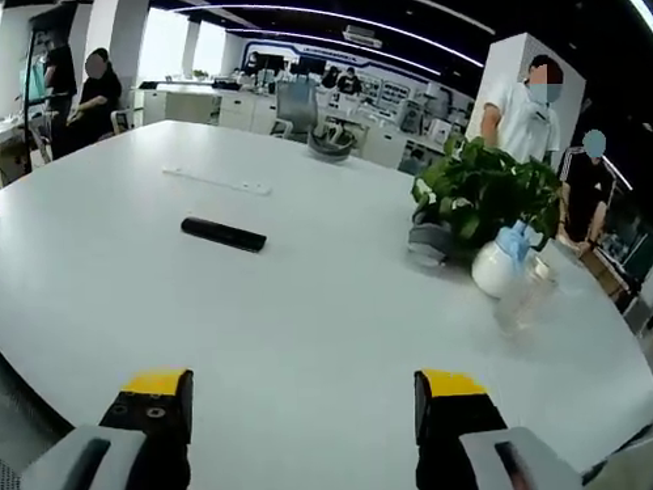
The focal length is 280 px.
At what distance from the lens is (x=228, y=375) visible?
246 millimetres

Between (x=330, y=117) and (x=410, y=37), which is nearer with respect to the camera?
(x=330, y=117)

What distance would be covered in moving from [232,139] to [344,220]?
2.167 ft

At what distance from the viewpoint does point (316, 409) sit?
0.787 feet

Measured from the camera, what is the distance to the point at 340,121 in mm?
2431

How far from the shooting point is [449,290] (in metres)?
0.474

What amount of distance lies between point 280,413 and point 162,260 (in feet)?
0.896

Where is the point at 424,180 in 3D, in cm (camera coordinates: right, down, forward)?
(23.9, -15.6, 62.6)

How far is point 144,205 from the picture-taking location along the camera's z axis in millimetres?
461

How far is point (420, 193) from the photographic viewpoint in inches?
24.87

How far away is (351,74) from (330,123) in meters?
2.801

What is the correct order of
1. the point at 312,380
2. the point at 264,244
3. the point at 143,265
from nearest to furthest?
1. the point at 312,380
2. the point at 143,265
3. the point at 264,244

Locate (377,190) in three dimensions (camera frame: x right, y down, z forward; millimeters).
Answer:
(157, -165, 823)

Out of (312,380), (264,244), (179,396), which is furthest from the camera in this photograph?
(264,244)

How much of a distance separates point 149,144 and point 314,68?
14.488 feet

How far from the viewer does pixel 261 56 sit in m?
4.059

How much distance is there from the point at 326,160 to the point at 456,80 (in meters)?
4.991

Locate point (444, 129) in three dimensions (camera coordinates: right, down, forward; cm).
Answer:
(134.6, -129.8, 272.2)

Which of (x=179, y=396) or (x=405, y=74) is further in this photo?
(x=405, y=74)

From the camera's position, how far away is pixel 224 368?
251mm

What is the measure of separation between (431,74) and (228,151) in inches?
200.89

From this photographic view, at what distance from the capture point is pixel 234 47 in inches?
173.18

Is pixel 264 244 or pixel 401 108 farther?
pixel 401 108
